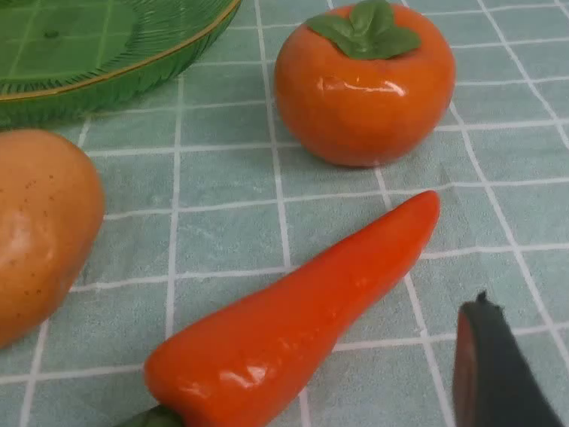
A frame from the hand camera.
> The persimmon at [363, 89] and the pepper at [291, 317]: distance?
Roughly 0.106 m.
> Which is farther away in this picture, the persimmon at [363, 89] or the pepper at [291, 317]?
The persimmon.
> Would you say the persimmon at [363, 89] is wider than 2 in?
Yes.
